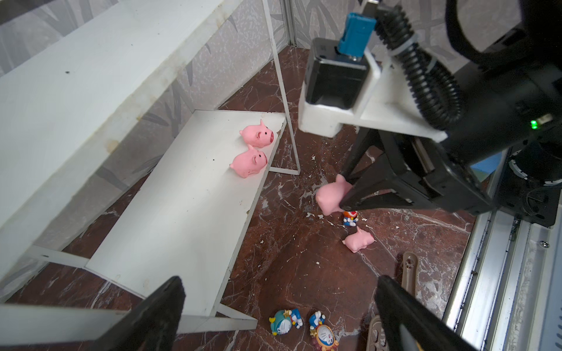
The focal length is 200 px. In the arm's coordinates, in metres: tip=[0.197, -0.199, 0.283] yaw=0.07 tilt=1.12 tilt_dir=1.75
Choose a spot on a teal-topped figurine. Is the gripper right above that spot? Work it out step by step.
Teal-topped figurine: at (287, 318)
Going straight down, the gripper lands at: (315, 317)
Gap right in the image ≈ -0.041 m
Gap up in the image ≈ -0.001 m
Image right, in the arm's axes = (cos(yaw), sin(yaw)) = (cos(0.07), sin(0.07)) = (0.998, 0.070)
Image up, in the arm's axes = (-sin(yaw), cos(yaw)) = (-0.070, 0.998)
Move = gap right × image right + gap up × image up = -0.041 × (0.998, 0.070) + (-0.001) × (-0.070, 0.998) = (-0.041, -0.004) m
Target = tip + move = (0.197, -0.199) + (-0.041, -0.004) = (0.156, -0.203) m
Distance to move = √((-0.041)² + (-0.004)²) = 0.041 m
Lined up (within 0.02 m)? 0.041 ≥ 0.02, so no
